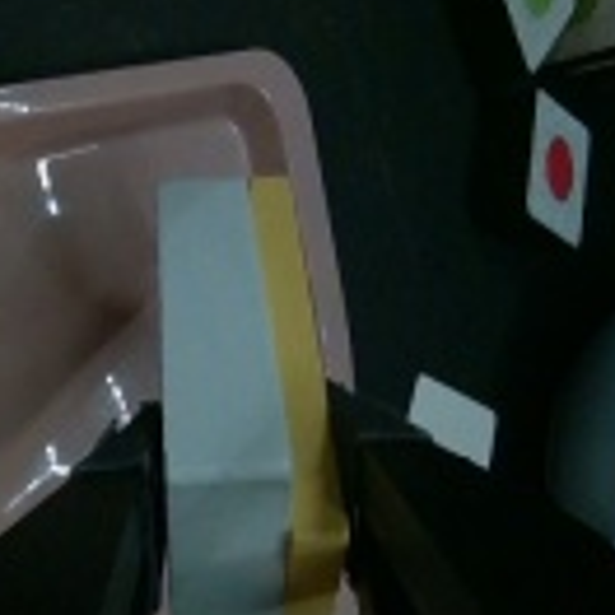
Input: Looking at this photo, what's the depth of point (528,16)? Use a full sentence.
Output: The image puts point (528,16) at a depth of 28.4 cm.
Input: Is point (62,235) more than 10 cm from where the picture was taken?
Output: Yes.
Input: Estimate depth: point (319,249). Use a full sentence.
Output: Point (319,249) has a depth from the camera of 23.8 cm.
Input: Report the depth value at point (86,58). Use a full sentence.
Output: The camera is separated from point (86,58) by 19.6 cm.
Input: What's the as-the-crow-flies distance from point (62,305) to point (62,235)? Use a full sentence.
Output: The distance separating point (62,305) and point (62,235) is roughly 1.4 cm.
Input: Can you tell how far point (566,2) is from the camera? Use a full sentence.
Output: By my estimate, point (566,2) is 29.8 cm from the camera.
